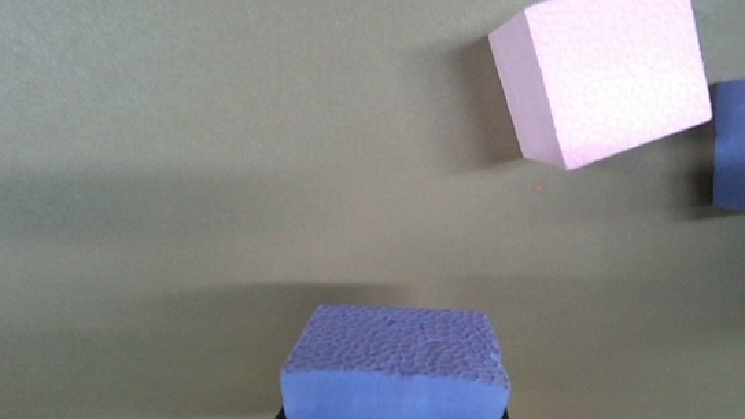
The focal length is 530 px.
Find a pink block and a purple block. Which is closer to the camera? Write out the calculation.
Pink block: pixel (598, 62), depth: about 18.8 cm
Purple block: pixel (367, 368), depth: about 13.2 cm
Depths: 13.2 < 18.8
Closer to the camera: purple block
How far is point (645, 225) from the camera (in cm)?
27.1
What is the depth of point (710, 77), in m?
0.256
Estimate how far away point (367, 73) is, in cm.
24.1
